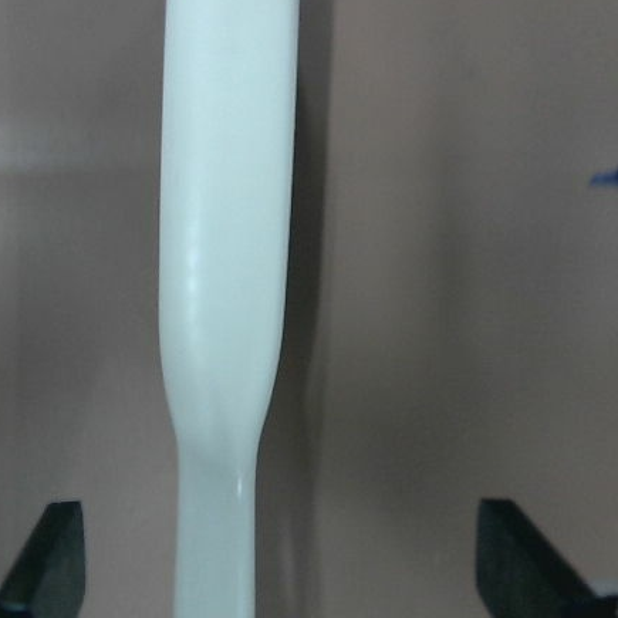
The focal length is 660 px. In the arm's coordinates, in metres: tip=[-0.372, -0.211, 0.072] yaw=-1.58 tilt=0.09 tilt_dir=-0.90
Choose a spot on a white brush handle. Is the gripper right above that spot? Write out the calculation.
White brush handle: pixel (223, 222)
Spot straight below the gripper: (255, 421)
Error right in the image ≈ -0.013 m
Error up in the image ≈ 0.072 m
Image right, in the arm's axes = (cos(yaw), sin(yaw)) = (cos(-1.58), sin(-1.58)) = (-0.009, -1.000)
Image up, in the arm's axes = (-sin(yaw), cos(yaw)) = (1.000, -0.009)
Move = error right × image right + error up × image up = -0.013 × (-0.009, -1.000) + 0.072 × (1.000, -0.009) = (0.072, 0.012) m
Goal = tip + move = (-0.372, -0.211) + (0.072, 0.012) = (-0.300, -0.199) m
Distance to move = √(0.072² + 0.012²) = 0.073 m
Lined up (within 0.02 m)? 0.073 ≥ 0.02, so no
